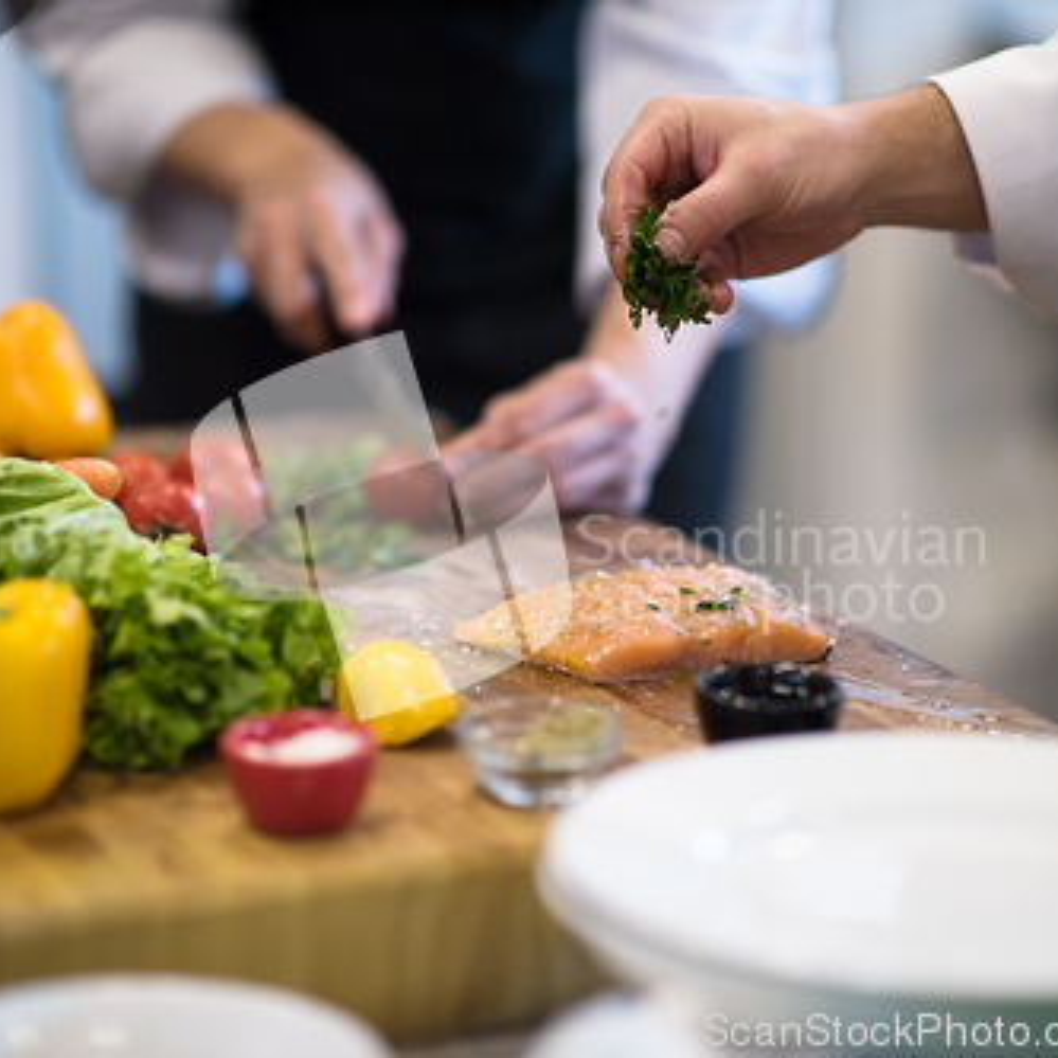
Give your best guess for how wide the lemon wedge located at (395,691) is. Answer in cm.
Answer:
For the lemon wedge located at (395,691), the width is 4.9 cm.
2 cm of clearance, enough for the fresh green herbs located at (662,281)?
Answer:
No.
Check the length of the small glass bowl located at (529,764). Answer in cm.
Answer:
The longest visible dimension of the small glass bowl located at (529,764) is 5.9 cm.
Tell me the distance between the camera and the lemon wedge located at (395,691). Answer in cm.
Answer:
The camera is separated from the lemon wedge located at (395,691) by 93.3 cm.
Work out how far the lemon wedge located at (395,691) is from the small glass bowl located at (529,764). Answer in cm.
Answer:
A straight line from the lemon wedge located at (395,691) to the small glass bowl located at (529,764) would be 8.8 cm long.
